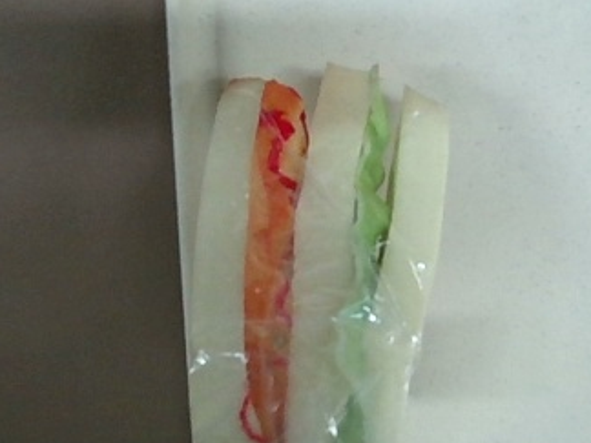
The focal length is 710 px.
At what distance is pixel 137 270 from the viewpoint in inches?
8.68

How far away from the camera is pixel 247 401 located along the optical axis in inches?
5.01

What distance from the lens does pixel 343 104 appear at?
16.8 centimetres

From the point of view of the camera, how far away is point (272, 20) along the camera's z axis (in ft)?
0.637

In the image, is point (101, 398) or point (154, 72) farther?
point (101, 398)

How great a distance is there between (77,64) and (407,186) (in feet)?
0.330

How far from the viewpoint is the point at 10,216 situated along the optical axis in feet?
0.714

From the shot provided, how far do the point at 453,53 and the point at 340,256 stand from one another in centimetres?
8.3

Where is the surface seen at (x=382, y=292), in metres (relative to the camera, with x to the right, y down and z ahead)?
(0.017, 0.014, 0.139)

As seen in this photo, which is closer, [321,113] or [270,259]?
[270,259]

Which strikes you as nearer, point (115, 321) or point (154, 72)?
point (154, 72)

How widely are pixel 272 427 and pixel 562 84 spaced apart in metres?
0.128

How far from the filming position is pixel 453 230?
0.208 m

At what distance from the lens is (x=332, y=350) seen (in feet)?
0.423

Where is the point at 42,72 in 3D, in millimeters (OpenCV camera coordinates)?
(-68, -41, 204)

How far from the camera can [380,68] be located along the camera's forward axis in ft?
0.640

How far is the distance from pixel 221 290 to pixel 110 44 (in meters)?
0.093

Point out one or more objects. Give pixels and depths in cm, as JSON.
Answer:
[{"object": "wrapped sandwich", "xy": [314, 316], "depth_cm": 13.3}]
